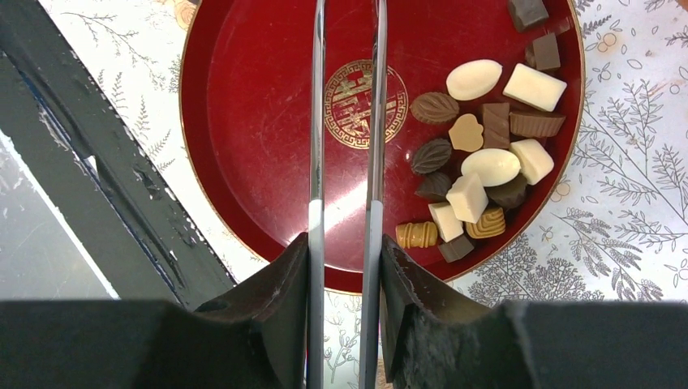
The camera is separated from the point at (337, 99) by two hundred eighty-five millimetres.
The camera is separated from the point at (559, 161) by two hundred thirty-nine millimetres.
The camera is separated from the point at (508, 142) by two hundred fifty-one millimetres.
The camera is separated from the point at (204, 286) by three hundred thirty-eight millimetres.
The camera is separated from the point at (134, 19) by three hundred sixteen millimetres.
